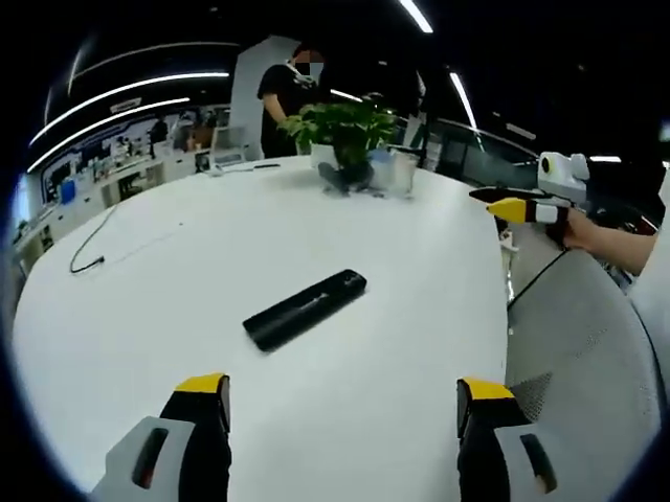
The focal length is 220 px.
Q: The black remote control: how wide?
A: It measures about 1.4in.
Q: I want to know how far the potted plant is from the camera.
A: Roughly 21.8in from the viewpoint.
